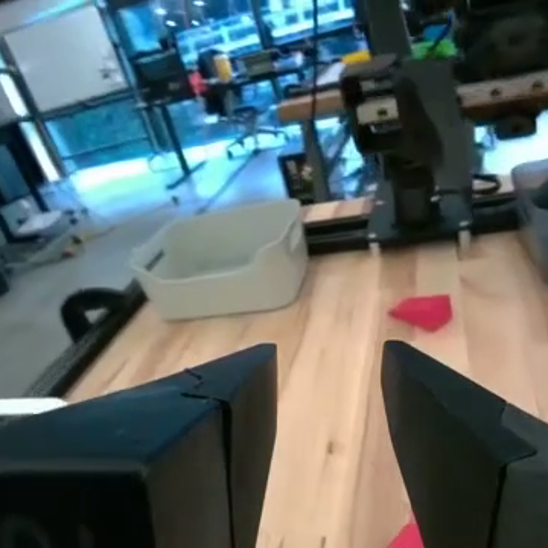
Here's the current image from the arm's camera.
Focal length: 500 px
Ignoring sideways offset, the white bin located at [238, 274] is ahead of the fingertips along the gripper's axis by 41.8 cm.
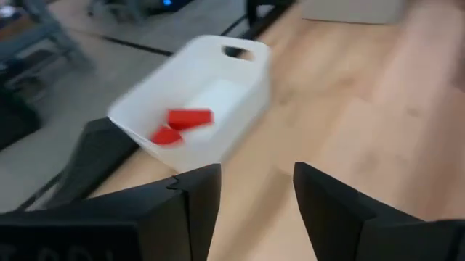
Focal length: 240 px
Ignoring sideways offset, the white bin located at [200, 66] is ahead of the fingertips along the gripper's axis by 30.9 cm.
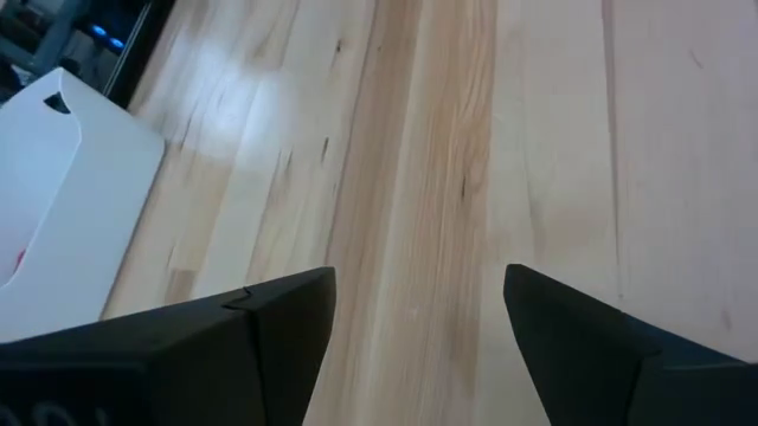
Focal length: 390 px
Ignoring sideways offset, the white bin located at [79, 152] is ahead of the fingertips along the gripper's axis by 16.9 cm.
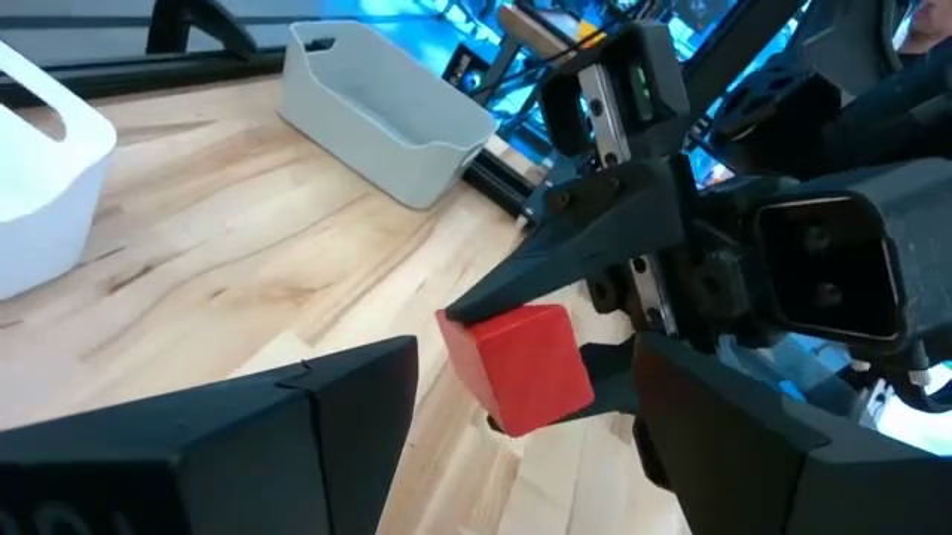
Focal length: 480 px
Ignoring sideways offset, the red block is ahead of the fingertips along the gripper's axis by 1.5 cm.
